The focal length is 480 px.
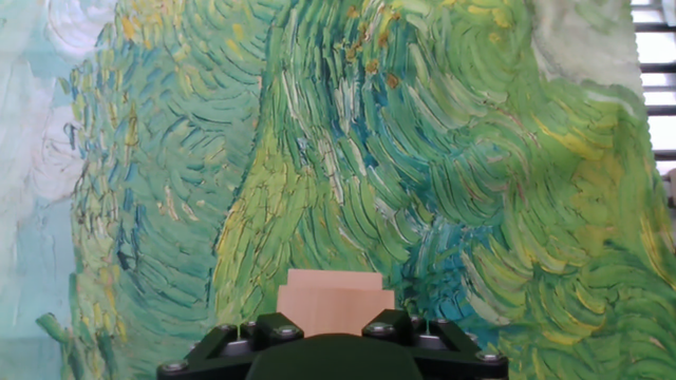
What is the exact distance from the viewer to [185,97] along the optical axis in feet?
1.27

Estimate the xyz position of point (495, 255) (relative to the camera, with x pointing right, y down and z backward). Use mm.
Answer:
(120, 55, -371)

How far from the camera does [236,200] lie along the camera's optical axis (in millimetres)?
370

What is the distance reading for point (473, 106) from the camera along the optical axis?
0.40 m

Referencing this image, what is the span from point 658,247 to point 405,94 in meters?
0.23

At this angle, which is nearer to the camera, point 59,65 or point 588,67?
point 59,65

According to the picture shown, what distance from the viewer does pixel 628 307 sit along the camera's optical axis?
367 mm

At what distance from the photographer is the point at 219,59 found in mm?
397

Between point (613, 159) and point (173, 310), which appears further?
point (613, 159)

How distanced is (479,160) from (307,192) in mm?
140

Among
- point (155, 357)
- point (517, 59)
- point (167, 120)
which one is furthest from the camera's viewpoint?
point (517, 59)

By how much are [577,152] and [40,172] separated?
42.4cm

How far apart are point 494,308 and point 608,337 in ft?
0.29

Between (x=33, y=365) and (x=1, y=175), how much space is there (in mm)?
144

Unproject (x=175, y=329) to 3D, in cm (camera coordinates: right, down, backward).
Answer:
(-11.8, 10.4, -34.4)

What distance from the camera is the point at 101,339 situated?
0.34m

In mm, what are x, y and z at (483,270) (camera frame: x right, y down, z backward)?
(110, 66, -367)

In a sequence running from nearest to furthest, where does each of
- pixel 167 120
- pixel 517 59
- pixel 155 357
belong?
pixel 155 357
pixel 167 120
pixel 517 59

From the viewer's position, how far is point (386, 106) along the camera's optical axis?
0.40 m

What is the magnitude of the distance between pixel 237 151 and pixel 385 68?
0.14 metres

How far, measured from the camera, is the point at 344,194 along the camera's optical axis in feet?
1.23

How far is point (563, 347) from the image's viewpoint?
35.7cm

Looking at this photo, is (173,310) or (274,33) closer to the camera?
(173,310)
